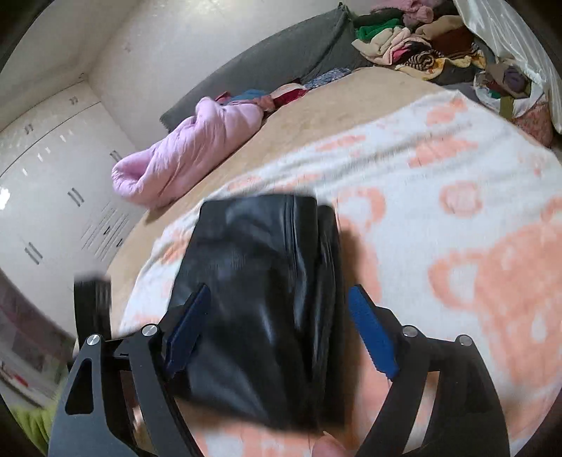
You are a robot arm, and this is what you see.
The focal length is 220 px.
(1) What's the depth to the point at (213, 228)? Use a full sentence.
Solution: The point at (213, 228) has a depth from the camera of 302 mm.
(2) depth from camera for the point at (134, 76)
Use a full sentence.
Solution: Looking through the camera, the point at (134, 76) is about 1591 mm away.
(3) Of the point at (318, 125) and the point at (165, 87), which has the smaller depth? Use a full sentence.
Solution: When the point at (318, 125) and the point at (165, 87) are compared by distance to the camera, the closer is the point at (318, 125).
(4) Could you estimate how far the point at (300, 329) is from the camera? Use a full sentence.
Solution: The distance from the camera to the point at (300, 329) is 175 mm.
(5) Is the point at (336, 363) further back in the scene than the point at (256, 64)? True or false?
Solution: false
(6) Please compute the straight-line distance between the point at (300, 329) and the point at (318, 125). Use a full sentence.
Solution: Measured point to point, the point at (300, 329) and the point at (318, 125) are 672 mm apart.
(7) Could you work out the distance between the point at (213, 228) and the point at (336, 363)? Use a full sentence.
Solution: Measured point to point, the point at (213, 228) and the point at (336, 363) are 237 mm apart.
